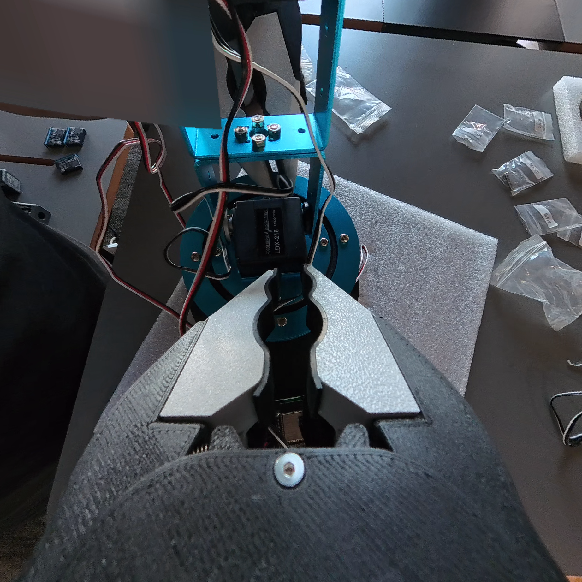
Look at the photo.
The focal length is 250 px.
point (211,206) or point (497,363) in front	Point (211,206).
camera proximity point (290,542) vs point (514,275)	Point (290,542).
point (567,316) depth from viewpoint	23.9 centimeters.
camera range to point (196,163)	10.6 centimeters.
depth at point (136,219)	26.1 centimeters.
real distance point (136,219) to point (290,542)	29.3 centimeters.
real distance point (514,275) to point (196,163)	29.2 centimeters.
